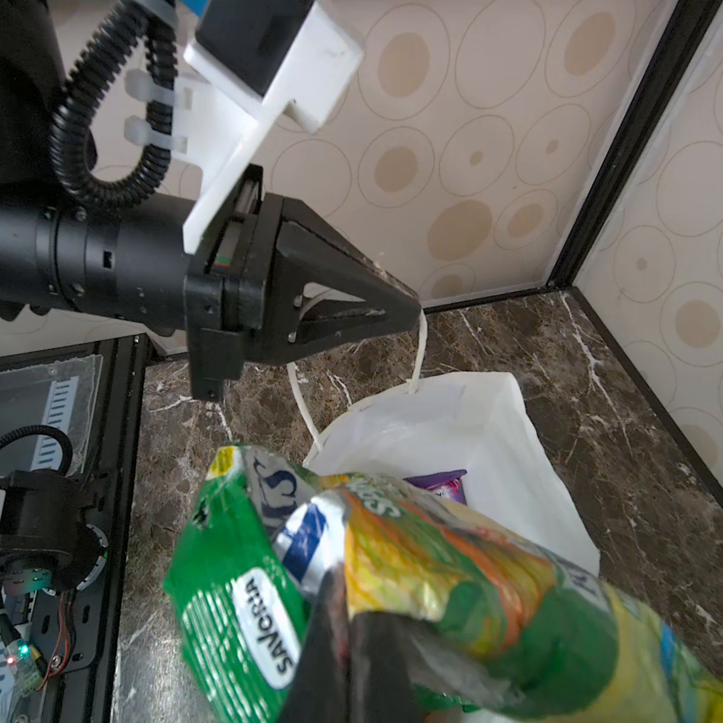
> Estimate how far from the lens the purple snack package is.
39.6 cm.
